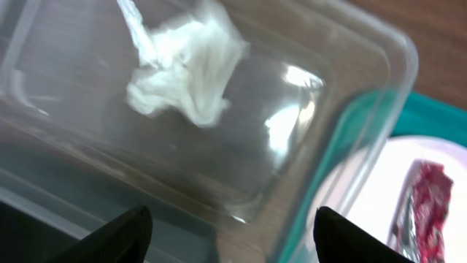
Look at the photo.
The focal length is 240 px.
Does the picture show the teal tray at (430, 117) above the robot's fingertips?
Yes.
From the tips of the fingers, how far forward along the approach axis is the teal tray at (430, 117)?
About 5.8 inches, forward only.
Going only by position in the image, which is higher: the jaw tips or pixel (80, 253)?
The jaw tips are higher in the image.
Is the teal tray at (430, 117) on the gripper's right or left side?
My answer: right.
